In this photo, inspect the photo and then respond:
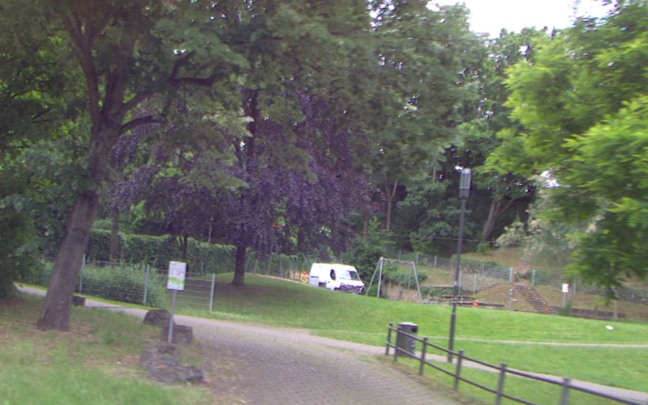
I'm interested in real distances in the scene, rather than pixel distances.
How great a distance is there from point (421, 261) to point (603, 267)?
44014mm

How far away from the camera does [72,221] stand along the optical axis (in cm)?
1087

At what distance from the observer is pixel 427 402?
1000cm

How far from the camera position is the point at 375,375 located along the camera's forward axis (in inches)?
487

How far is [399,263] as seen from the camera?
58.5 m

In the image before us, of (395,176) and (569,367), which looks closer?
(395,176)

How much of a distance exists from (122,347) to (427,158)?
570 centimetres

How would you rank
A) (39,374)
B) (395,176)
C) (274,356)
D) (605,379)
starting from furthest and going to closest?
(605,379) > (274,356) > (395,176) > (39,374)

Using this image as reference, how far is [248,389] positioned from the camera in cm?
855

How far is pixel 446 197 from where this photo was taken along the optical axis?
64366mm

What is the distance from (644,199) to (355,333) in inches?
572

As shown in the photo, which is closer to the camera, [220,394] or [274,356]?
[220,394]

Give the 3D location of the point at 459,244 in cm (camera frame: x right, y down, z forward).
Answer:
(1213, 391, 6265)

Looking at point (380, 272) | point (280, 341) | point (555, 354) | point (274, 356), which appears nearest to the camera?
point (274, 356)

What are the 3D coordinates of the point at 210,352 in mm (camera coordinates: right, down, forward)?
(-2158, 2750, 11976)

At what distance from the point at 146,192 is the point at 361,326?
428 inches

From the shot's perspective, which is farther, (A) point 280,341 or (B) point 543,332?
(B) point 543,332

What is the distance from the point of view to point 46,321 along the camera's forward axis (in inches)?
411

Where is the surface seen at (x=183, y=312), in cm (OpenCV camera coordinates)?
(-466, 352, 2095)

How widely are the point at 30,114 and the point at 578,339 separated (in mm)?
19605

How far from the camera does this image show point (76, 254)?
10800 mm

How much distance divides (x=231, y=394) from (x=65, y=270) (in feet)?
14.6

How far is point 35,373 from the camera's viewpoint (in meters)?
6.61
